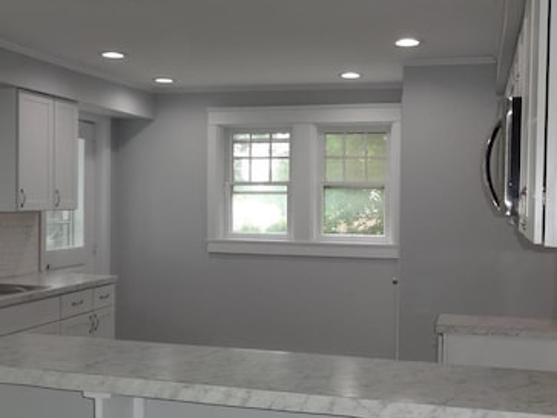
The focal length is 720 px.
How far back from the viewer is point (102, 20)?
144 inches

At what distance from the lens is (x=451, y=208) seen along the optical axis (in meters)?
4.64

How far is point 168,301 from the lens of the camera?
20.0 ft

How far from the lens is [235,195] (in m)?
6.08

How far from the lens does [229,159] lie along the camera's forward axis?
610 centimetres

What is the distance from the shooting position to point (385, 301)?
557 centimetres

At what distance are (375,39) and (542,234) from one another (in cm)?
276

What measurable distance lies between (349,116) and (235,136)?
103 centimetres

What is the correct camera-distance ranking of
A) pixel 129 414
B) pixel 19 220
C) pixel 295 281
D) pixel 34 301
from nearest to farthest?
pixel 129 414, pixel 34 301, pixel 19 220, pixel 295 281

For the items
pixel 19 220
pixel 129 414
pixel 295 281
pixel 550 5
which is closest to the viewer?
pixel 550 5

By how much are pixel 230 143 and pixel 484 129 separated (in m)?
2.28

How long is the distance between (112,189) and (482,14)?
371cm

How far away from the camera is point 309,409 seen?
1360 mm

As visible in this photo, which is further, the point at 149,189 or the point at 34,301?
the point at 149,189

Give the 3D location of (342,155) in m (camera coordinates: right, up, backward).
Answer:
(0.52, 0.43, -5.83)

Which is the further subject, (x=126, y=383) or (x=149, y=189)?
(x=149, y=189)

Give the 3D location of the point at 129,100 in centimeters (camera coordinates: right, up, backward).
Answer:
(-117, 85, -568)

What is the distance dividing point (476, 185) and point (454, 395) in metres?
3.41

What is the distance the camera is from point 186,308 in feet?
19.8

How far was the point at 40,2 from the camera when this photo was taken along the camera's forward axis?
10.9 ft

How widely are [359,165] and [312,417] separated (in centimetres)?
432

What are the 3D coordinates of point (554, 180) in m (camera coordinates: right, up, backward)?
(0.54, 0.06, -1.43)

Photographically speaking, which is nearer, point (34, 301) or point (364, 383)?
point (364, 383)
